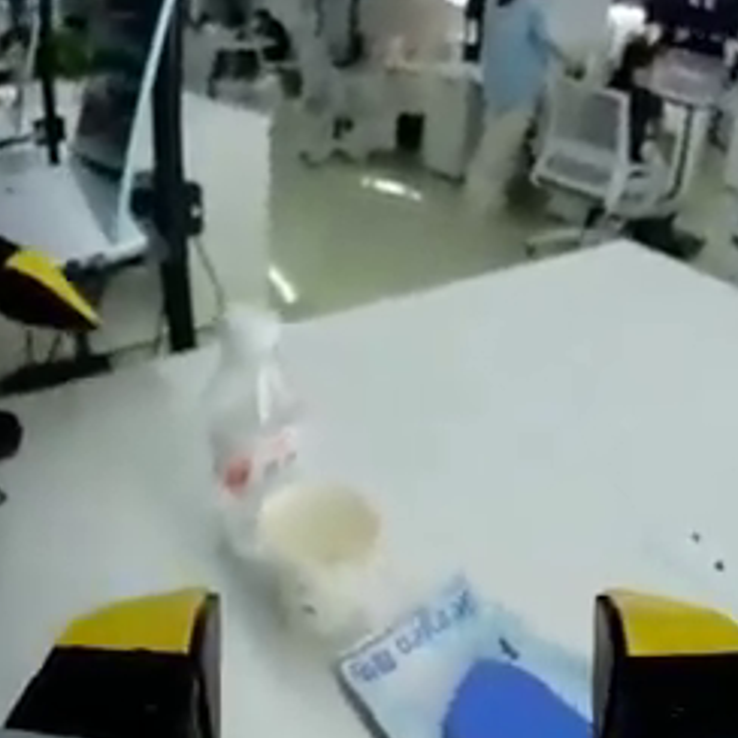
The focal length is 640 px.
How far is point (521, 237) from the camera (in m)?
3.42
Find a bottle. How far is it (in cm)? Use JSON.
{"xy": [252, 412], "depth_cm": 35.9}
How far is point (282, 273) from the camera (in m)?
2.78
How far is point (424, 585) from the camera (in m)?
0.40
